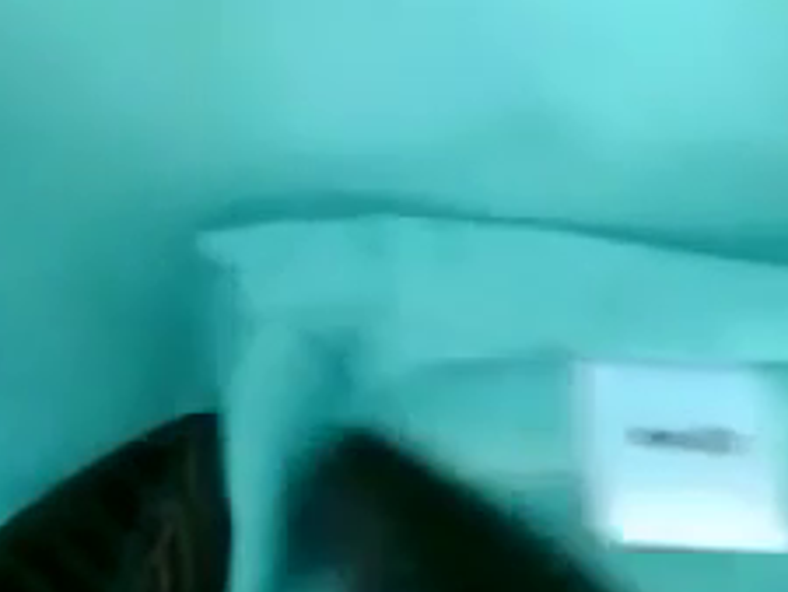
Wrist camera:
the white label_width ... 18 millimetres
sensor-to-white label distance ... 141 millimetres
